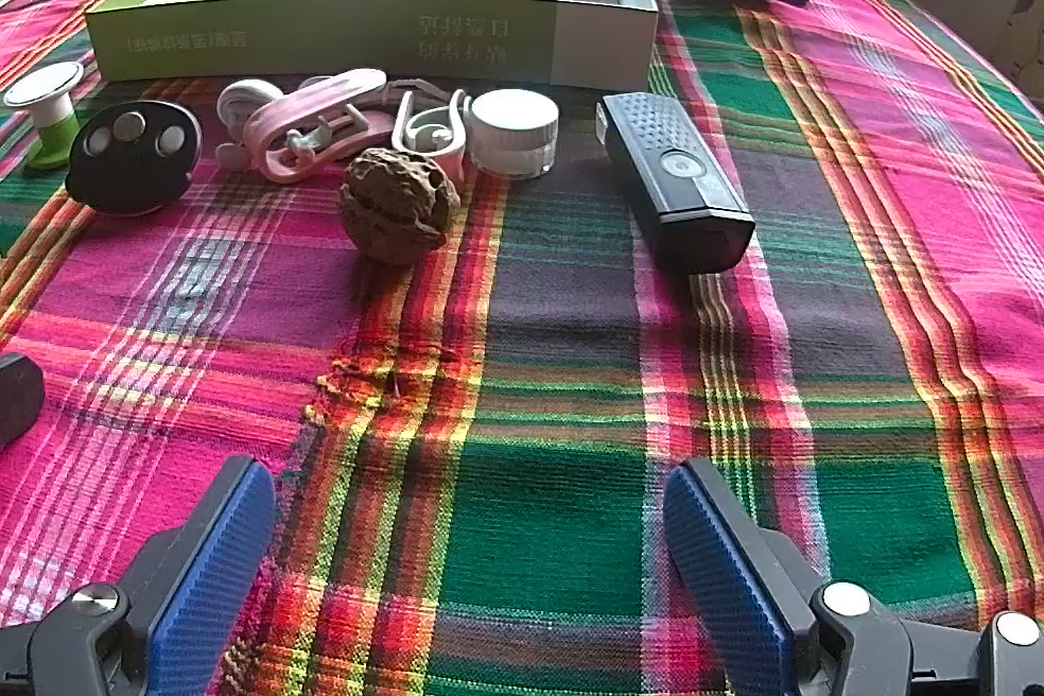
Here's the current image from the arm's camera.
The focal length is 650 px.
Hey, how wide's the small white jar? Roughly is fine.
Answer: 3 cm
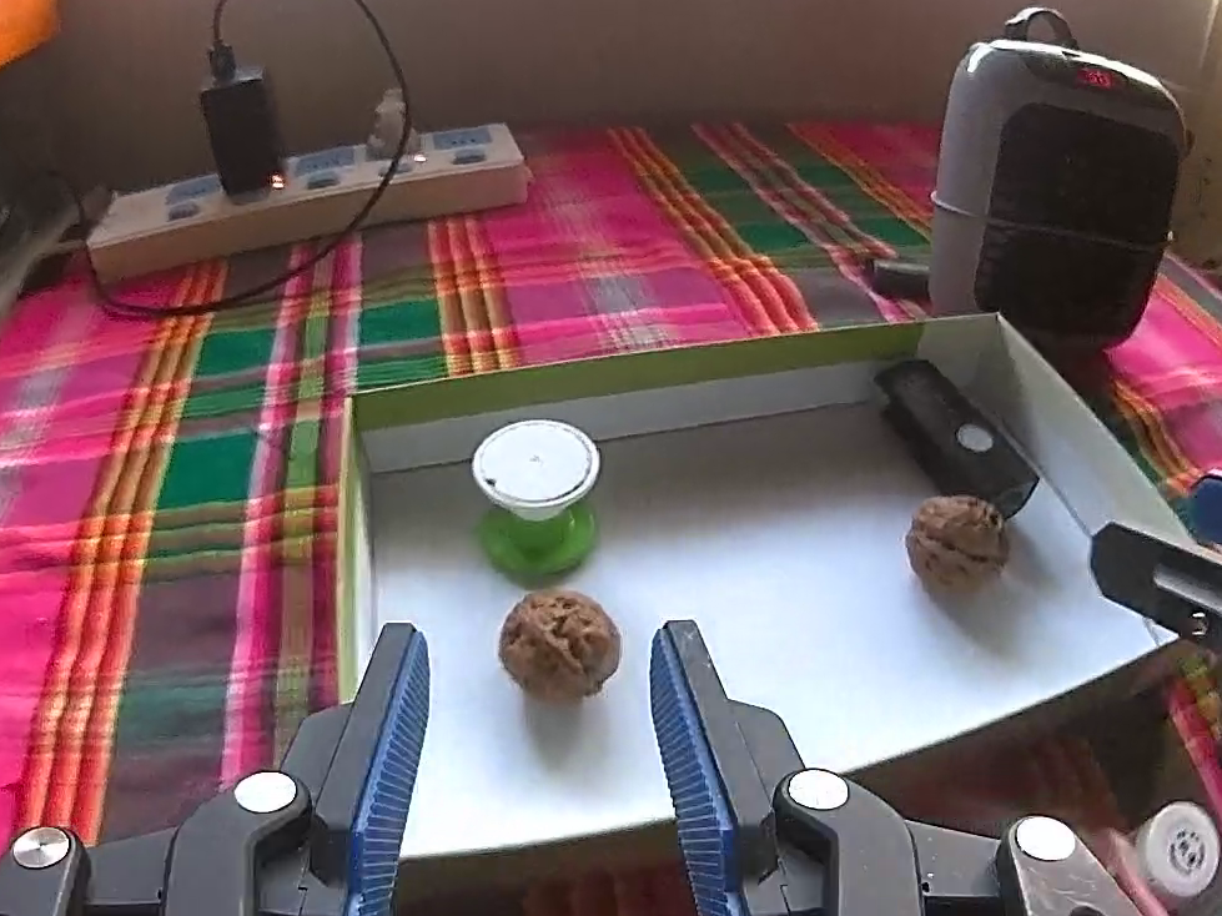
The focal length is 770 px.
Hey, how wide's the white round cap seen at 534,469?
A: 2 cm
B: 3 cm
Answer: B
